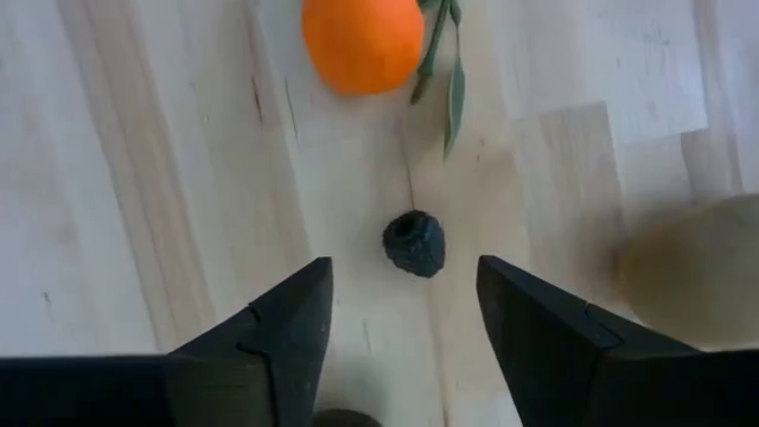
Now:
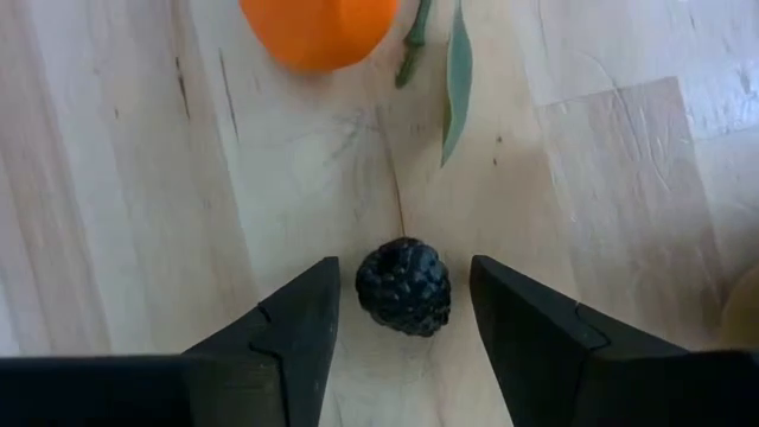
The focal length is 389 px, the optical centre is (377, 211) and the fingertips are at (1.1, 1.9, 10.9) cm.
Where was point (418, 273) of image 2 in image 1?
[426, 235]
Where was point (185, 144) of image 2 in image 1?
[259, 143]
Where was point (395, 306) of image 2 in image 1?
[409, 256]
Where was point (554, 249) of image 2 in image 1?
[515, 221]
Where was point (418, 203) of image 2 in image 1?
[424, 186]
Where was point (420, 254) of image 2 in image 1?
[427, 222]
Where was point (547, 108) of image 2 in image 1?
[517, 121]
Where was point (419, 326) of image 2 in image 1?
[424, 270]
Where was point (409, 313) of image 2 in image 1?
[418, 261]
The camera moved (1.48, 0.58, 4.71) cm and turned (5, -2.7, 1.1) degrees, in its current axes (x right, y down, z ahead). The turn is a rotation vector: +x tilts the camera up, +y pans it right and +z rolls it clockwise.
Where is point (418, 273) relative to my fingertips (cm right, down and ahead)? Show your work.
In image 1: (426, 235)
Lens distortion: small
Corrected for the turn = (426, 235) rotated by (-5, 2.7, -1.1) degrees = (446, 269)
Shift in x = 446 - 418 = 28 px
Pixels from centre = 446 - 377 = 69 px
Depth = (focal length * move right - pixels from centre * move ahead) / shift = (389 * 1.48 - 69 * 4.71) / 28 = (575.72 - 324.99) / 28 = 250.73 / 28 = 9.0 cm
Right of the camera = (x - centre x) * depth / focal length = (418 - 377) * 9.0 / 389 = 0.9 cm
Down from the camera = (y - centre y) * depth / focal length = (273 - 211) * 9.0 / 389 = 1.4 cm
Offset = (right, down, depth) - fingertips = (0.9, 1.4, 9.0) - (1.1, 1.9, 10.9) = (-0.2, -0.5, -1.9) cm
Between the fingers? maybe
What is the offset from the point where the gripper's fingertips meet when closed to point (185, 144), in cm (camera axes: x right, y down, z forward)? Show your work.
In image 1: (259, 143)
Lens distortion: small
Corrected for the turn = (259, 143) rotated by (-5, 2.7, -1.1) degrees = (279, 180)
Shift in x = 279 - 185 = 94 px
Pixels from centre = 279 - 377 = -98 px
Depth = (focal length * move right - pixels from centre * move ahead) / shift = (389 * 1.48 - (-98) * 4.71) / 94 = (575.72 - (-461.58)) / 94 = 1037.3 / 94 = 11.0 cm
Right of the camera = (x - centre x) * depth / focal length = (185 - 377) * 11.0 / 389 = -5.4 cm
Down from the camera = (y - centre y) * depth / focal length = (144 - 211) * 11.0 / 389 = -1.9 cm
Offset = (right, down, depth) - fingertips = (-5.4, -1.9, 11.0) - (1.1, 1.9, 10.9) = (-6.5, -3.8, 0.1) cm
Between the fingers? no
